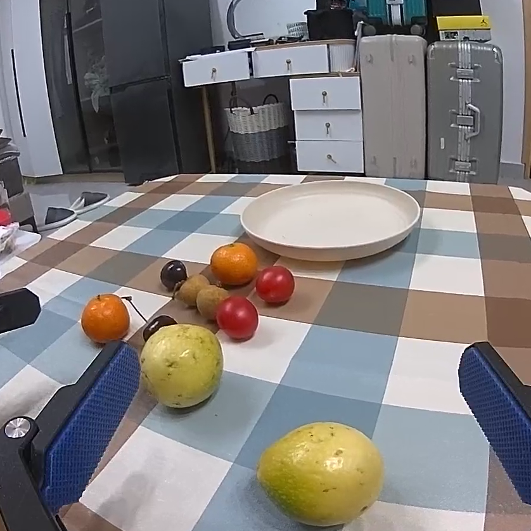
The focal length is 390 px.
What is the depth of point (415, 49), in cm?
151.3
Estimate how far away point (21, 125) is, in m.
2.667
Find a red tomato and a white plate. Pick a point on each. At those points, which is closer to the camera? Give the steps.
Red tomato: at (237, 315), depth: about 26.4 cm
White plate: at (325, 220), depth: about 45.2 cm
Depths: 26.4 < 45.2
Closer to the camera: red tomato
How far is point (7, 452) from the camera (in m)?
0.052
